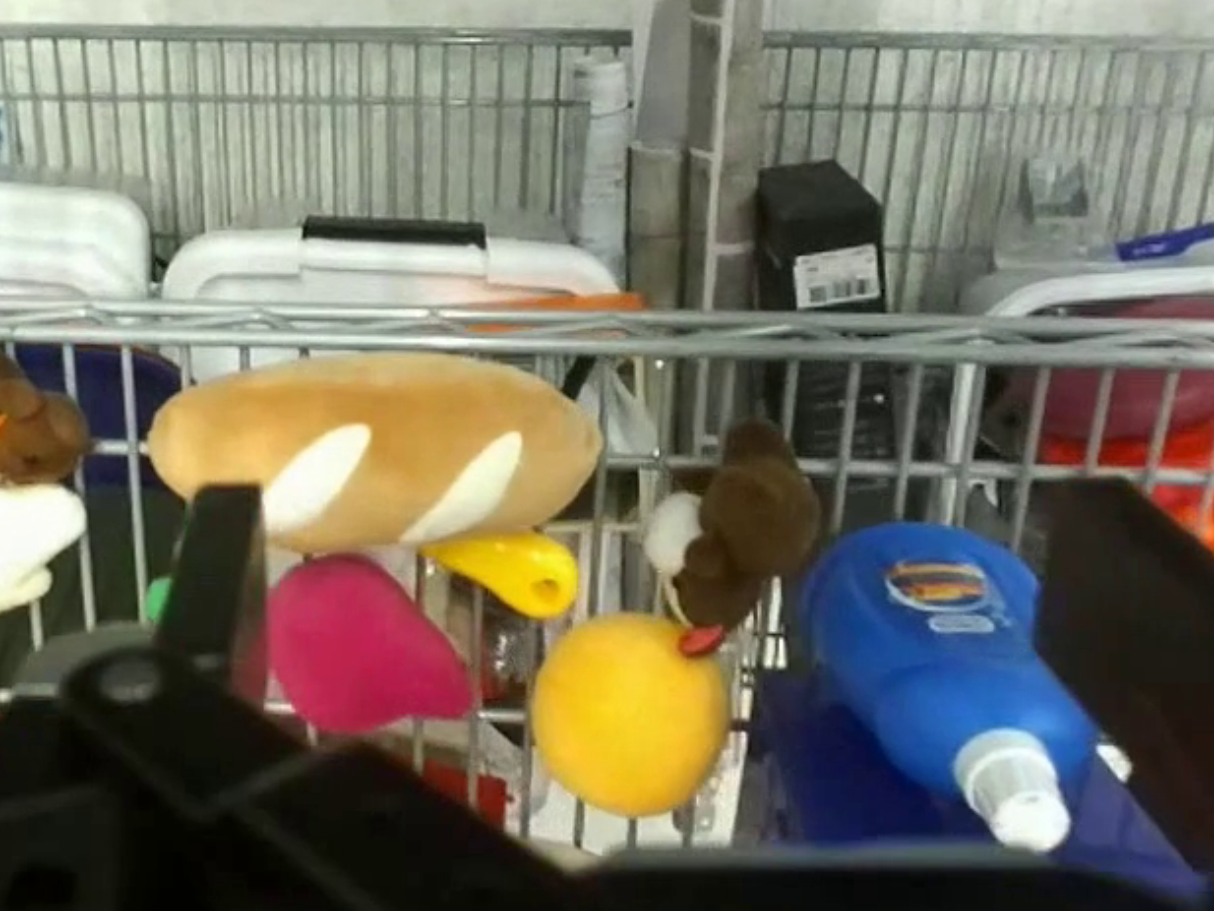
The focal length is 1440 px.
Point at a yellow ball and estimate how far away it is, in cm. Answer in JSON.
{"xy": [628, 701], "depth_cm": 46.6}
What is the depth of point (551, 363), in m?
0.508
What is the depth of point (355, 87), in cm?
108.7
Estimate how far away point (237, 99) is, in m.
1.075
